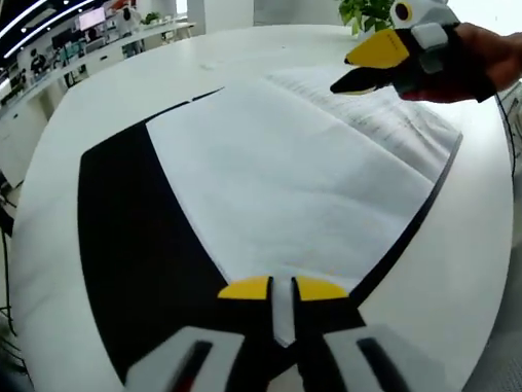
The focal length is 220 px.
What is the depth value of the spot at pixel column 274, row 37? Give it in millimeters.

~625 millimeters.

How far away does the printed page located at column 404, row 119 sit from the point where this was shot? Give it in millimeters.

~226 millimeters.

Give me the range from the camera to the spot at pixel column 398, row 230. Give it in millimeters.

~137 millimeters.

Give me the direct distance from the spot at pixel column 392, row 295 to the printed page located at column 404, row 119. Give it in millimeters.

~226 millimeters.

Please report how much more distance separates the camera from the spot at pixel column 404, row 105 than from the spot at pixel column 163, row 274. Give it in millimeters.

~123 millimeters.

Who's closer to the camera, the spot at pixel column 314, row 41 or the spot at pixel column 191, row 24?

The spot at pixel column 314, row 41.

Say whether the spot at pixel column 392, row 295 is located less than 50 millimeters from the camera that shot this. Write 1 for yes and 0 for no.

0

